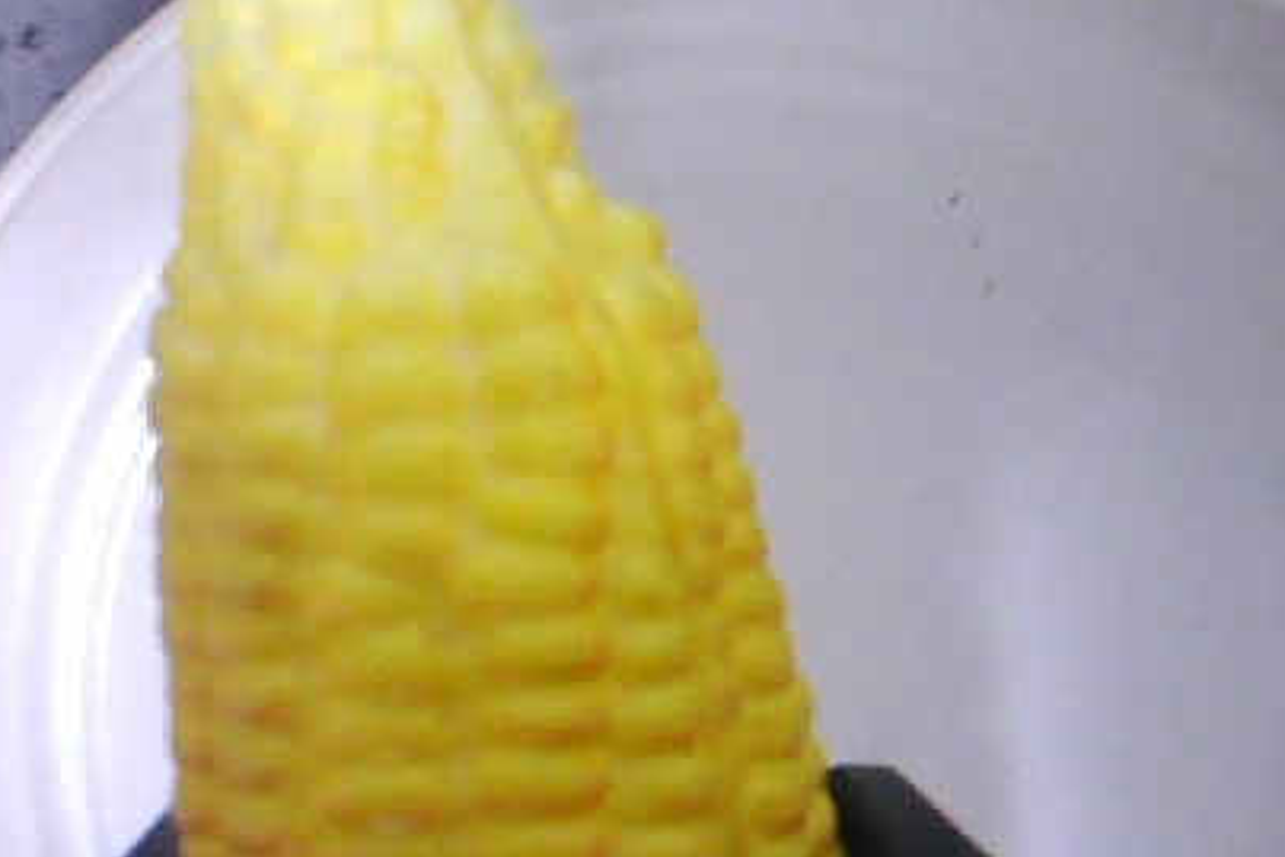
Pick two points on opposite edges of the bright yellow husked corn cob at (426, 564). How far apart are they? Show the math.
Physical span ≈ 3.8 cm
Endpoints: (164, 590), (761, 533)
Span in pixels = √((761 - 164)² + (590 - 533)²) = 600 px
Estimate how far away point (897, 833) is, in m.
0.10
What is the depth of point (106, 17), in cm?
19.0
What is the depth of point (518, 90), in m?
0.10
